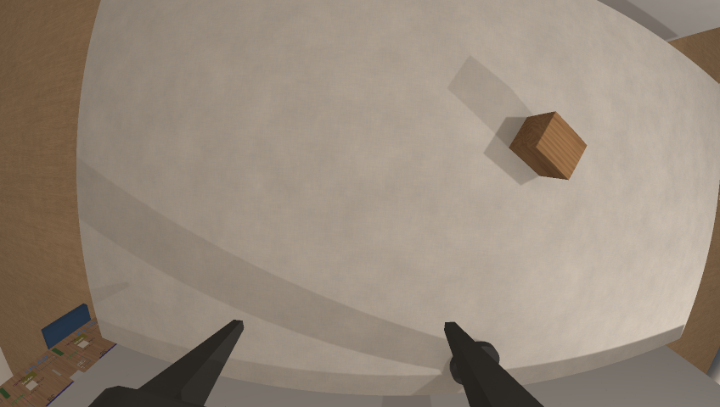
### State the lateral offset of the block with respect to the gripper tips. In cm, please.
right 24.6

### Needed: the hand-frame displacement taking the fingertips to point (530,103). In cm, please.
right 26.4, up 15.4, forward 32.2

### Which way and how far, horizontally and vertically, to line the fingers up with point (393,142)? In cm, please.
right 4.8, up 8.2

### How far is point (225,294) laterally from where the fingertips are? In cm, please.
left 21.4

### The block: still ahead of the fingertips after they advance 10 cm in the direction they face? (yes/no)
Yes.

